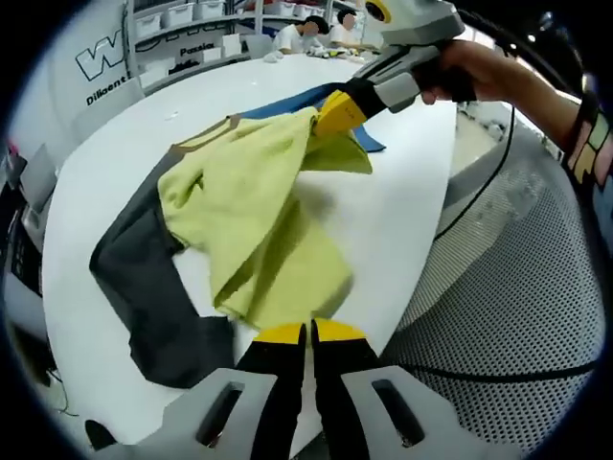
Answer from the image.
point <272, 248> z-depth: 6 inches
range to point <396, 231>: 8 inches
point <273, 302> camera depth: 6 inches
depth to point <186, 275>: 6 inches
